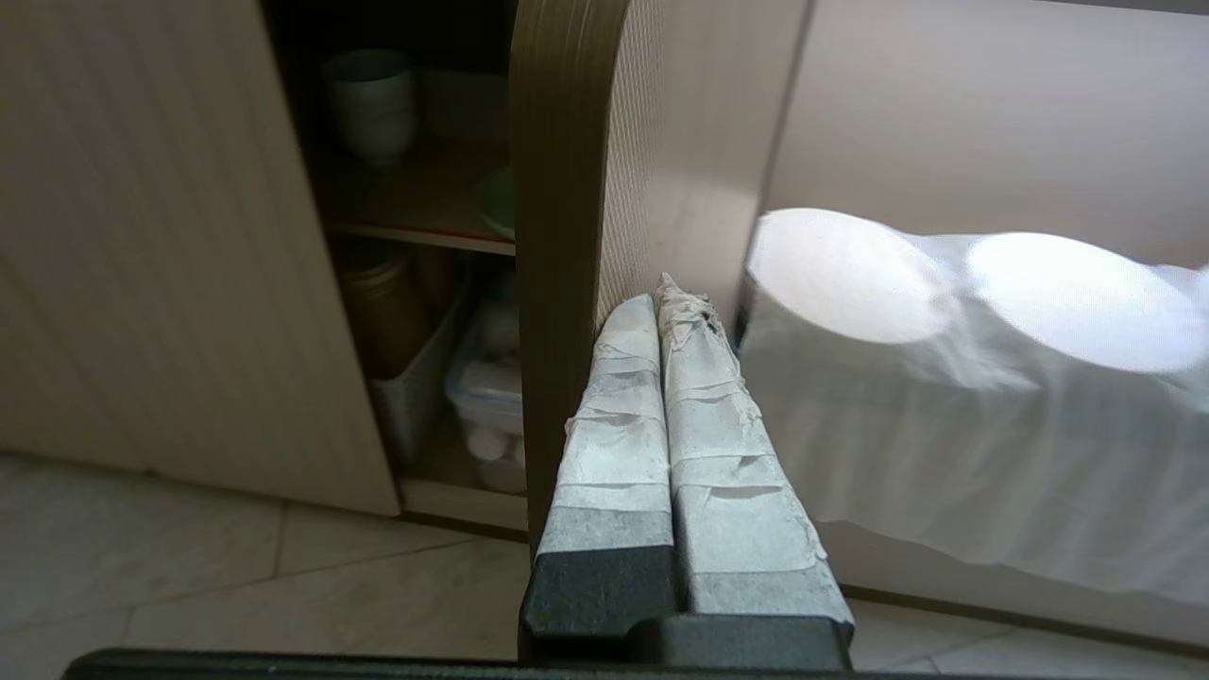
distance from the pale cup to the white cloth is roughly 0.763m
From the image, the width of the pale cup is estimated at 0.103m.
